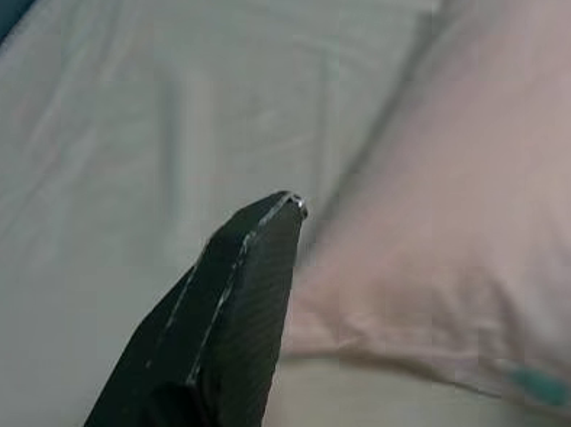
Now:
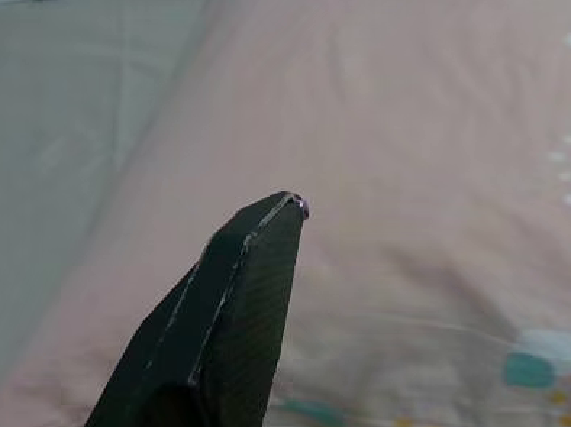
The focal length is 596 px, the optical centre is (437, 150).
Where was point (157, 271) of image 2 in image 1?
[441, 226]
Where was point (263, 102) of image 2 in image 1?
[534, 104]
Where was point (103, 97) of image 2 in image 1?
[311, 81]
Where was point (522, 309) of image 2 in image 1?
out of view
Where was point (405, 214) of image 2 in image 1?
out of view
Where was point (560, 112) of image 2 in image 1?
out of view
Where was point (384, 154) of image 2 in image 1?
out of view
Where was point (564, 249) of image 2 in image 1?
out of view
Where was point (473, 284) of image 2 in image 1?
out of view
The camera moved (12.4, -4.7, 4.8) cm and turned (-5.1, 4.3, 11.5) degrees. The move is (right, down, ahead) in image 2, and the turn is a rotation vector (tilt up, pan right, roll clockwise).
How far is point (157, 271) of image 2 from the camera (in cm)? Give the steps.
In image 1: (441, 226)
Lens distortion: small
With the camera's turn undone = (441, 226) rotated by (5.1, -4.3, -11.5) degrees = (406, 175)
Parallax in x = 406 − 157 = 249 px
Pixels from centre = 406 − 437 = -31 px
Depth = (focal length × move right − pixels from centre × move ahead) / parallax = (596 × 12.4 − (-31) × 4.8) / 249 = (7390.4 − (-148.8)) / 249 = 7539.2 / 249 = 30.3 cm
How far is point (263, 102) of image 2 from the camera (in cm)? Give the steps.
In image 1: (534, 104)
Lens distortion: small
With the camera's turn undone = (534, 104) rotated by (5.1, -4.3, -11.5) degrees = (473, 37)
Parallax in x = 473 − 263 = 210 px
Pixels from centre = 473 − 437 = 36 px
Depth = (focal length × move right − pixels from centre × move ahead) / parallax = (596 × 12.4 − 36 × 4.8) / 210 = (7390.4 − 172.8) / 210 = 7217.6 / 210 = 34.4 cm
